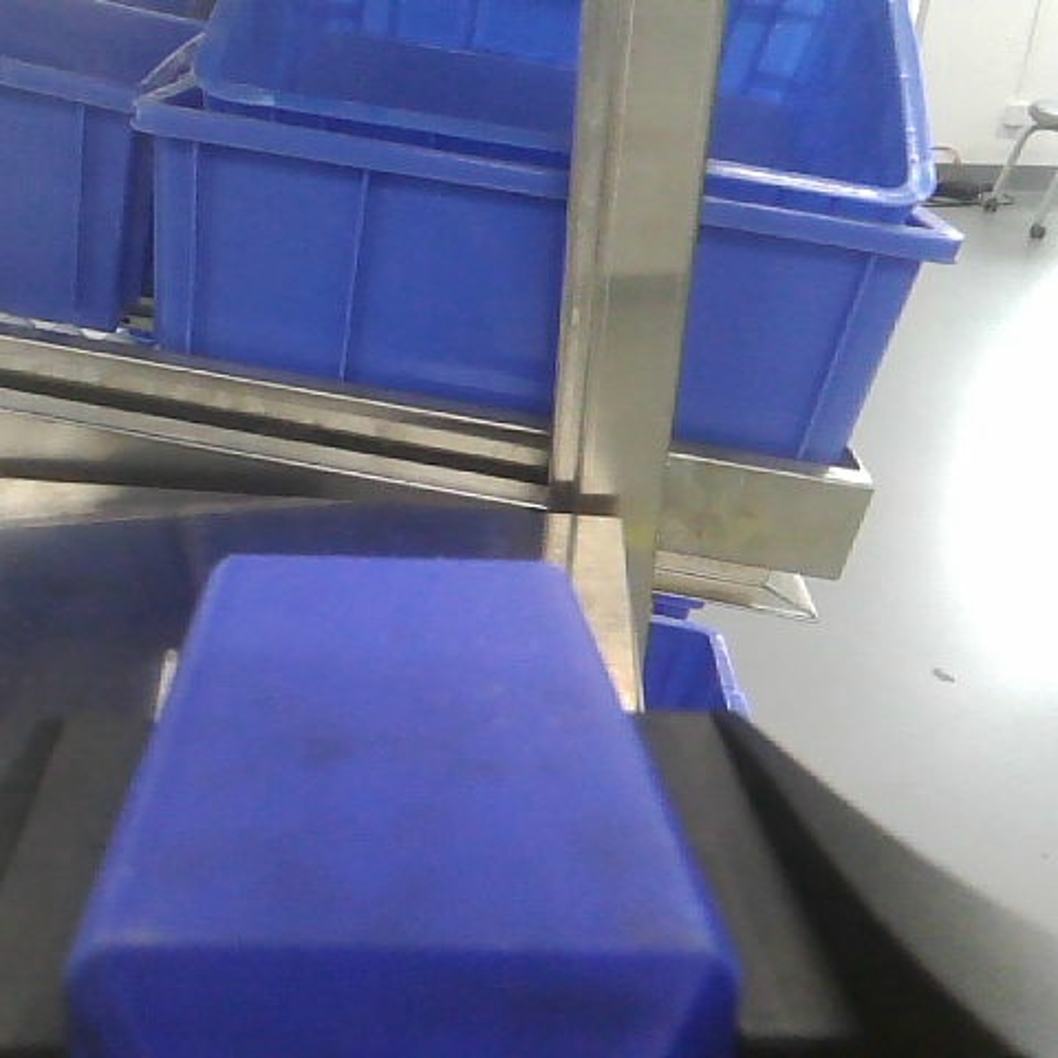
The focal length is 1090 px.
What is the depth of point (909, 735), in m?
1.517
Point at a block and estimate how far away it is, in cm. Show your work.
Pixel: (389, 882)
Edge pixels: (124, 806), (668, 806)
Span in pixels = 668 - 124 = 544 px
Physical span ≈ 4.1 cm
Depth = focal length * physical span / span in pixels = 1090 * 4.1 / 544 = 8.2 cm
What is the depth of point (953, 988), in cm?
6.7
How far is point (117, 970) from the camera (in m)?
0.070
